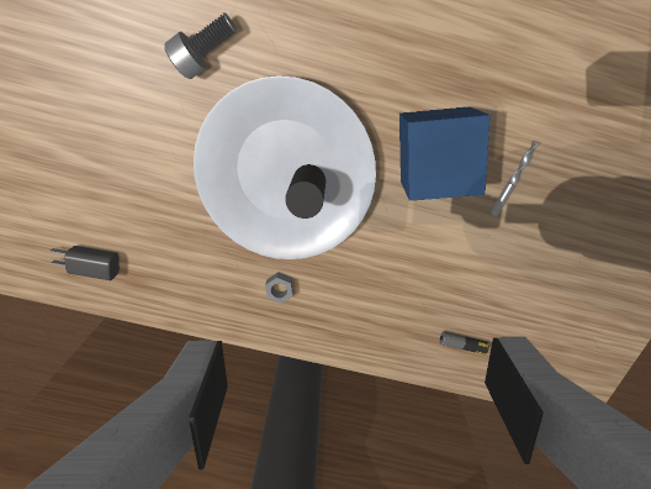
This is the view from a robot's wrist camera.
How far off is the cube from the fingertips in each gripper direction? Roughly is fine.
Answer:
8 cm right; 2 cm up; 22 cm forward
How far forward must the end effector still travel before its fingertips draw even with the bolt? Roughly is fine.
Answer:
approx. 27 cm
How far do I shift left or right to line up with the drill bit? Roughly is fine.
Answer:
16 cm right
